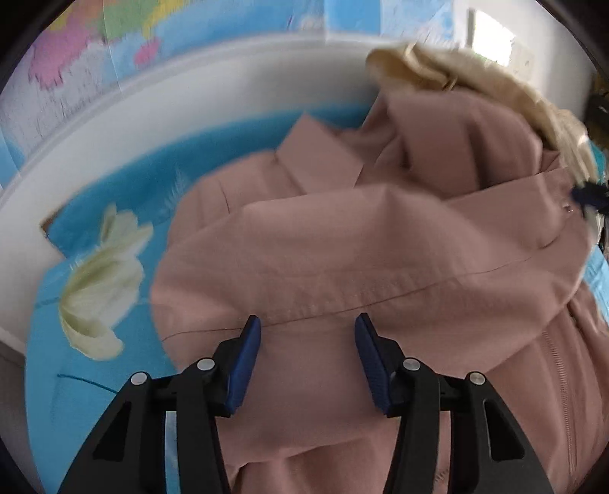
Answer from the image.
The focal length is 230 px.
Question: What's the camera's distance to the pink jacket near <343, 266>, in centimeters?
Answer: 10.8

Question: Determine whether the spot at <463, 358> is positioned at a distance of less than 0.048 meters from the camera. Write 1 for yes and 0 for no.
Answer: 0

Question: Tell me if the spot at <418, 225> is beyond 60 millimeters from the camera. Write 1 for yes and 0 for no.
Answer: 1

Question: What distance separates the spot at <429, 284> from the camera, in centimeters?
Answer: 9.6

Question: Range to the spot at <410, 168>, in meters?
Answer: 0.182

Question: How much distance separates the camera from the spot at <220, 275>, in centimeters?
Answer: 10.6

